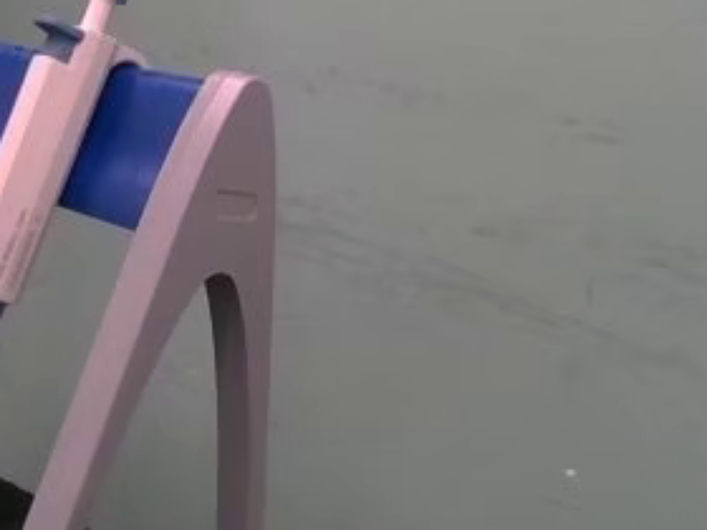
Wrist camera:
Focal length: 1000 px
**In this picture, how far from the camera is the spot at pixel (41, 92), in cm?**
40.2cm

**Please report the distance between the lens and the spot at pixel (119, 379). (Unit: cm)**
37.3cm

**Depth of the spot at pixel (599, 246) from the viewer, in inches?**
27.5in

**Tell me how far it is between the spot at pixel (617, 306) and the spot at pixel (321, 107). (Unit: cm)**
29.5cm

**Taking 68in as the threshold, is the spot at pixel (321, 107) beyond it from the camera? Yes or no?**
no

